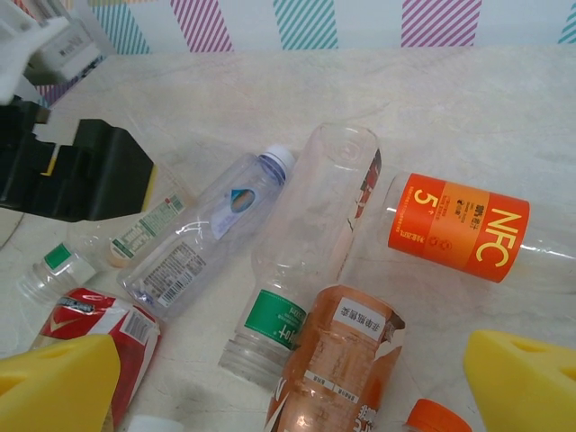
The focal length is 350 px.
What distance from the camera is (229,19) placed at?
531 mm

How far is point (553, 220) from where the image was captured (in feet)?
0.888

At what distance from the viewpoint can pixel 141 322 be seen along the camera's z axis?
24.8 cm

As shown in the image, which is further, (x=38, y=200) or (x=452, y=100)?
(x=452, y=100)

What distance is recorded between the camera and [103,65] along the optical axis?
63.7cm

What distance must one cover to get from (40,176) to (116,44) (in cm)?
57.1

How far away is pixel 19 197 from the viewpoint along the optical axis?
7.38 inches

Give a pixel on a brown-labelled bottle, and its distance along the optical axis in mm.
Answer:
(337, 361), 187 mm

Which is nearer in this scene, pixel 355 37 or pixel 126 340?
pixel 126 340

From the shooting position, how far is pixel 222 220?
28.1 cm

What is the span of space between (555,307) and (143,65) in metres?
0.644

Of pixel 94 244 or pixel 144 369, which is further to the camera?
pixel 94 244

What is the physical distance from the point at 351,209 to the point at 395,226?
0.033 m

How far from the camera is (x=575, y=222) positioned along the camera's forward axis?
0.870ft

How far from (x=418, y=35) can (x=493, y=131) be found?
0.194 metres

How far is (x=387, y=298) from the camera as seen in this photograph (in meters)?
0.263

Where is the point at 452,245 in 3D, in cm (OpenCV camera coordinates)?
(10.8, 1.8, 22.7)

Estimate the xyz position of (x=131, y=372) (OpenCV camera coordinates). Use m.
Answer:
(-0.105, 0.107, 0.243)
